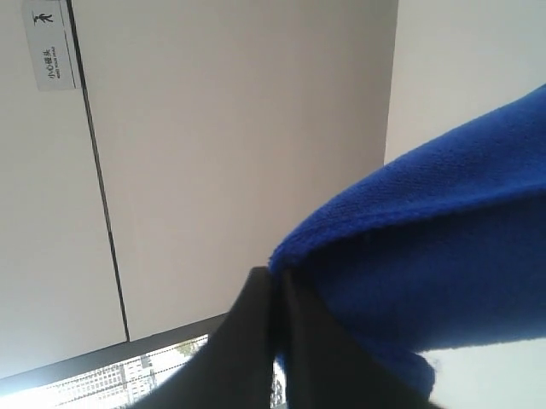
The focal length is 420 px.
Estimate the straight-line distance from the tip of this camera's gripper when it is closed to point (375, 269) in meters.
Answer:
0.03

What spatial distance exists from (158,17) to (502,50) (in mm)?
549

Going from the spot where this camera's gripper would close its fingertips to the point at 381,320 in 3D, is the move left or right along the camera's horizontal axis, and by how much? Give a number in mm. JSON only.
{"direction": "right", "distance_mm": 30}

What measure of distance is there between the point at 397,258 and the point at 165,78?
72.2 centimetres

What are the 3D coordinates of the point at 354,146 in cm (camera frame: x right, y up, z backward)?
(20.3, 9.7, -103.1)

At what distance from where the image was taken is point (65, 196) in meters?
0.77

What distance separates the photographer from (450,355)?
566 millimetres

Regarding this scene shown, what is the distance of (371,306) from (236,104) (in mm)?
767

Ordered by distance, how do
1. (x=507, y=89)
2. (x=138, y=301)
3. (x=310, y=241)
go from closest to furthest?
(x=310, y=241) < (x=507, y=89) < (x=138, y=301)

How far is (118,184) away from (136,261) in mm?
178

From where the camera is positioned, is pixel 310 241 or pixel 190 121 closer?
pixel 310 241

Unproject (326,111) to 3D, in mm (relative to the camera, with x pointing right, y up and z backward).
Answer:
(124, 170, -957)

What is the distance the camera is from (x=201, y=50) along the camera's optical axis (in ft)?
2.58

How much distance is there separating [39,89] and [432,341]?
2.408 feet

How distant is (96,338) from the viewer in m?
0.91

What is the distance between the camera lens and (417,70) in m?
0.54

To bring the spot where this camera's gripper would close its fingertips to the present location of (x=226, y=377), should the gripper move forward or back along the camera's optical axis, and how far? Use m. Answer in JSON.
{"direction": "back", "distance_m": 0.053}

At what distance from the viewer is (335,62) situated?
92.0cm

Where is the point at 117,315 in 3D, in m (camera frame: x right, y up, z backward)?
(-0.330, -0.279, -0.906)

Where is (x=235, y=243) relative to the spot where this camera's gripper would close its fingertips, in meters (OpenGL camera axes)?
(-0.085, -0.103, -0.859)

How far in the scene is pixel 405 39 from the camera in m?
0.56

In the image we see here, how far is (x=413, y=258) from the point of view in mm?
128

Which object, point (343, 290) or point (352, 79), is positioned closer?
point (343, 290)

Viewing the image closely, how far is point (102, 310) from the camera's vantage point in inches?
34.93

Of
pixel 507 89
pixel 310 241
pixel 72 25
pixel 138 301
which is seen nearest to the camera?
pixel 310 241

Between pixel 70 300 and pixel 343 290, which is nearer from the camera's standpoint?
pixel 343 290

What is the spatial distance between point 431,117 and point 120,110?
1.725 ft
